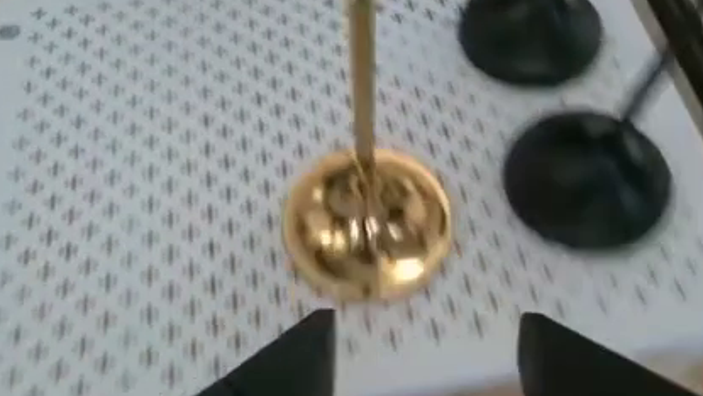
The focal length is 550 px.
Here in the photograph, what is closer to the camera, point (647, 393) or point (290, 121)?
point (647, 393)

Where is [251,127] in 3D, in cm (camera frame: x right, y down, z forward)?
(-4.3, -3.0, 24.5)

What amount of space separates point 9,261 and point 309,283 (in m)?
0.116

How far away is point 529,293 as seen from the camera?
0.659 feet

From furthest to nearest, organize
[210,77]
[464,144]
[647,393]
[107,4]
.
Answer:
[107,4] → [210,77] → [464,144] → [647,393]

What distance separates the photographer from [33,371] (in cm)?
19.3

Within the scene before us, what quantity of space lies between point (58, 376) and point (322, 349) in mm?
148

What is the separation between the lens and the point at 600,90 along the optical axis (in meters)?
0.248

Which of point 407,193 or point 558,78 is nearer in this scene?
point 407,193

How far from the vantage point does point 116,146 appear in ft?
0.792

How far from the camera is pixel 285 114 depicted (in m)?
0.248

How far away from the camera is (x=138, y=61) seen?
265 mm

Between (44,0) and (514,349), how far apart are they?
0.275 meters

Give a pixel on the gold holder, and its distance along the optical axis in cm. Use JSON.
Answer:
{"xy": [368, 227], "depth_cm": 19.9}

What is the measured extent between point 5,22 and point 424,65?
0.203 metres

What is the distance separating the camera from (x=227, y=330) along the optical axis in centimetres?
19.9

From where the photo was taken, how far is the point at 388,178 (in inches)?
8.32

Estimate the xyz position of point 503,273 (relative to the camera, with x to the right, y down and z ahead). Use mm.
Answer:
(58, 29, 206)
